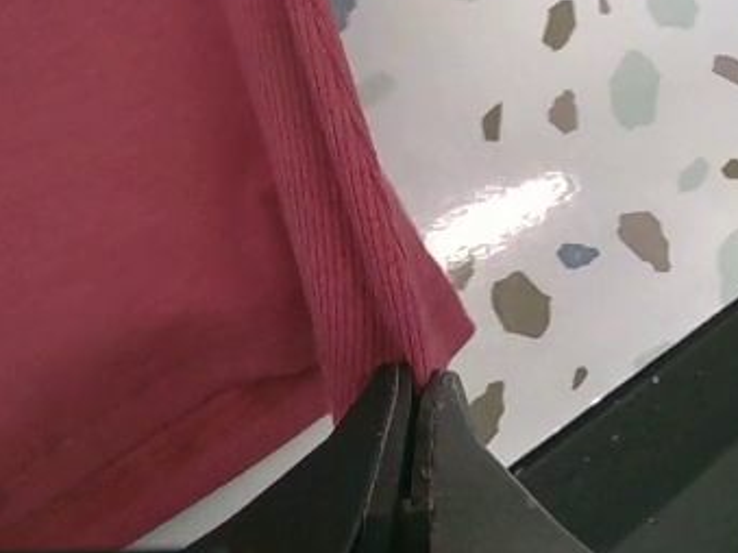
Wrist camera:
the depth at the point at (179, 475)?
About 18.9 cm.
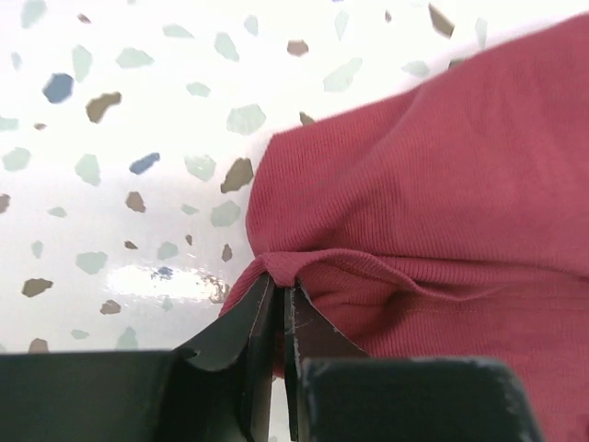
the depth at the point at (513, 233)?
About 15.0 cm.
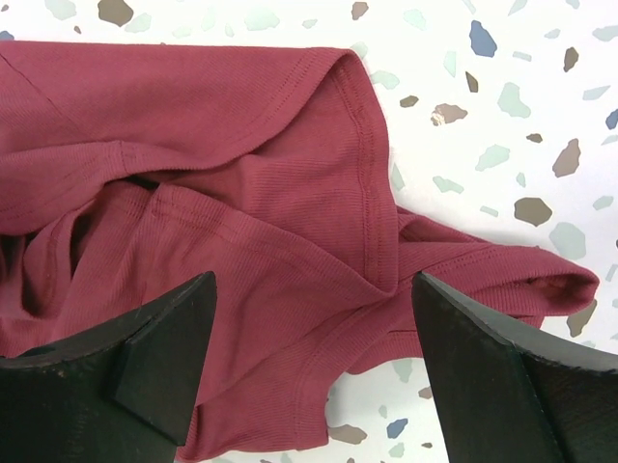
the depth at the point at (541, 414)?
About 6.3 cm.
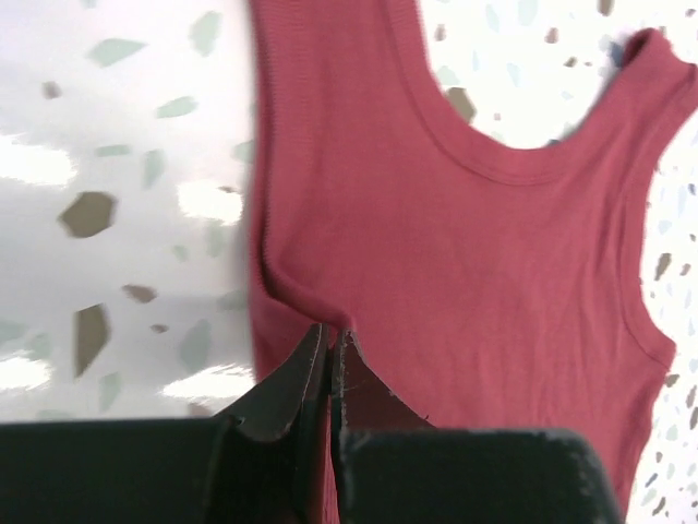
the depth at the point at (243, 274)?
About 17.7 cm.
